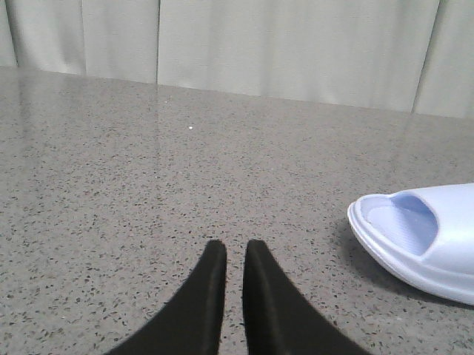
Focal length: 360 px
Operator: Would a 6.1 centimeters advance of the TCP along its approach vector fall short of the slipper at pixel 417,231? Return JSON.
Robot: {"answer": true}
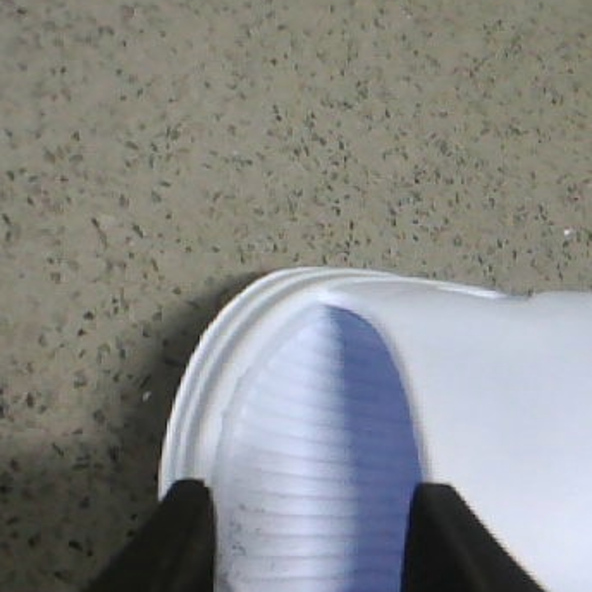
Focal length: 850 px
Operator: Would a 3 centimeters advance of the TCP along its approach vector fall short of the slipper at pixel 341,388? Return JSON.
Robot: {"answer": true}
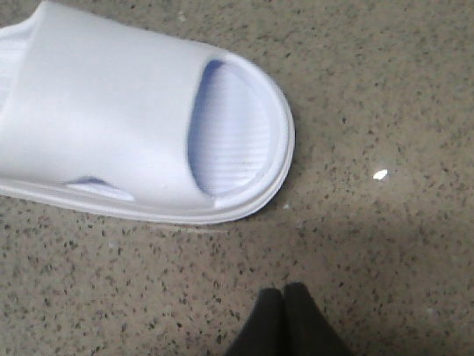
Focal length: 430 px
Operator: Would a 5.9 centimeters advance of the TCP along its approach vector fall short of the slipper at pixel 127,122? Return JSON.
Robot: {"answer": true}
